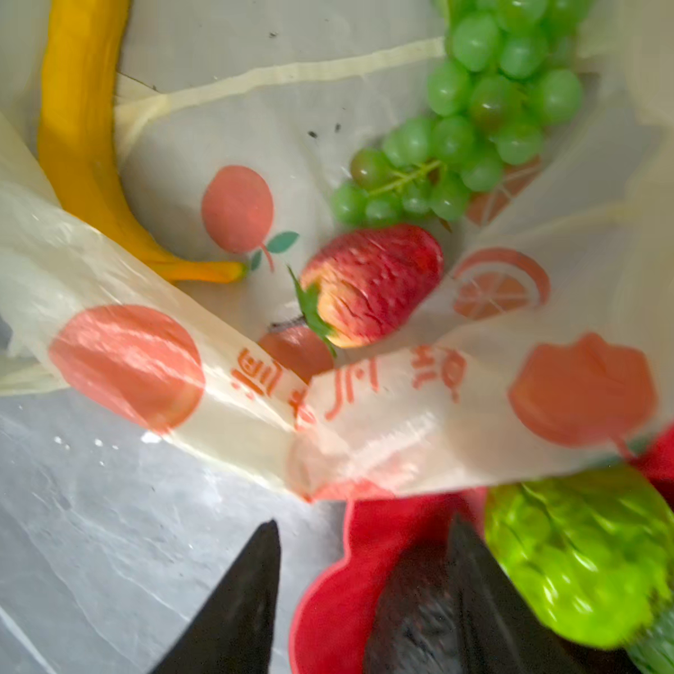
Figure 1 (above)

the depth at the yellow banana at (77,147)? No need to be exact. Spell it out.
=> one hundred ninety millimetres
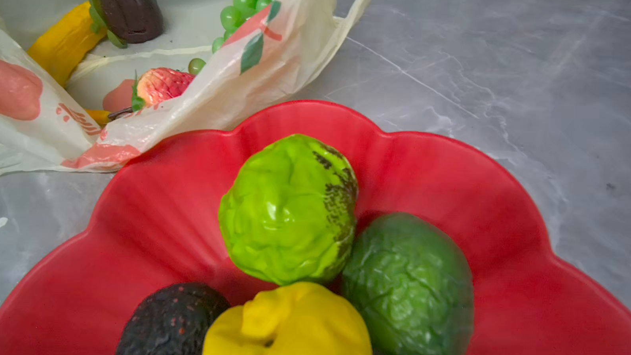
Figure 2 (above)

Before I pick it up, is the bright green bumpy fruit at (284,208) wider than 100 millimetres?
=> no
